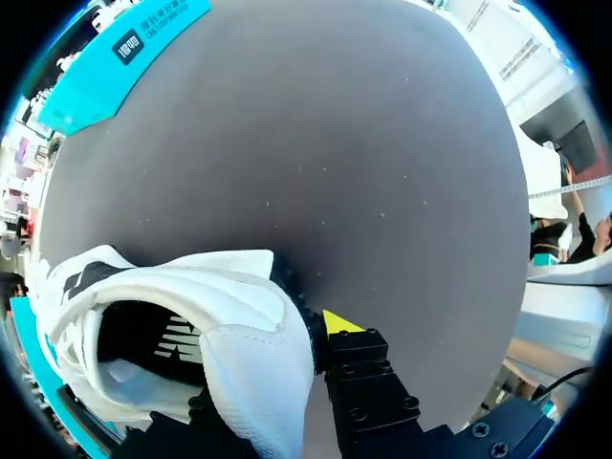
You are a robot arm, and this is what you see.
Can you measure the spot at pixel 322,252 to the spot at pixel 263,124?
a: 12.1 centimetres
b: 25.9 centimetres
a
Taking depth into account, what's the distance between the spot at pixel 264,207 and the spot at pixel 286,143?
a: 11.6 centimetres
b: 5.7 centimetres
b
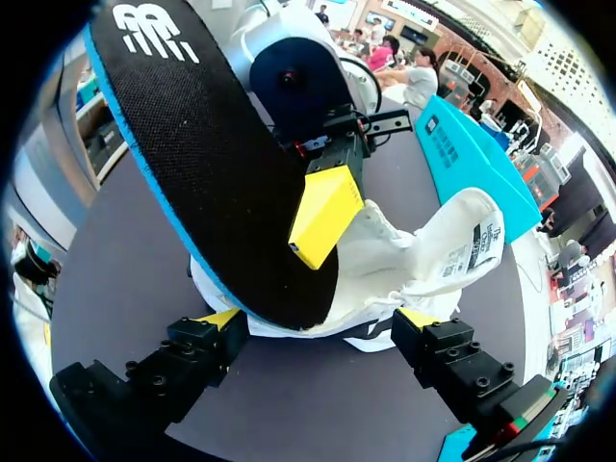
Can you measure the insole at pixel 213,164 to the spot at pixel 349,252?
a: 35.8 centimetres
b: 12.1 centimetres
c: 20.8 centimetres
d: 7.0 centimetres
b
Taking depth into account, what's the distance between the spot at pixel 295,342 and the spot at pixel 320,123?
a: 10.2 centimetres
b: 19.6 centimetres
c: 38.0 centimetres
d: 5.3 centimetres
b
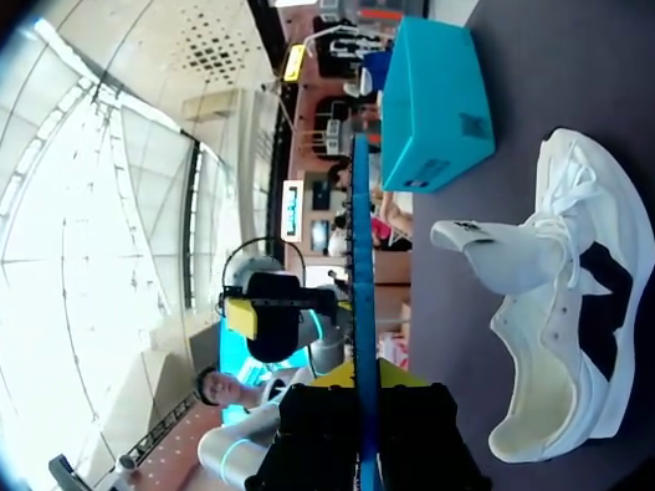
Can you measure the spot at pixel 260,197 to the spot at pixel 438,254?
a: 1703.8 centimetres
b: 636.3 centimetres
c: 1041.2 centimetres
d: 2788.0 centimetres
b
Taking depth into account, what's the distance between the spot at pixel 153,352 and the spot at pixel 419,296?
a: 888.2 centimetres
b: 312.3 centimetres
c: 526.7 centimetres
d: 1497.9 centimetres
c
